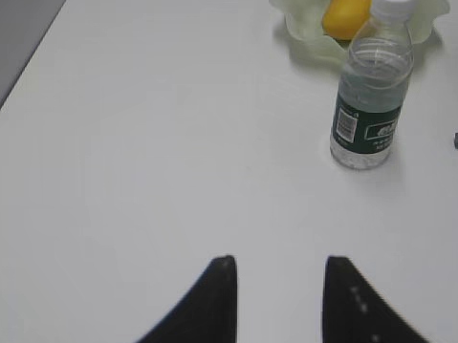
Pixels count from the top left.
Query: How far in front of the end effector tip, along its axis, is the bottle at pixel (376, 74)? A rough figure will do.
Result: 11 in.
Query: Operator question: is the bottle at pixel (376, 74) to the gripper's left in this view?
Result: No.
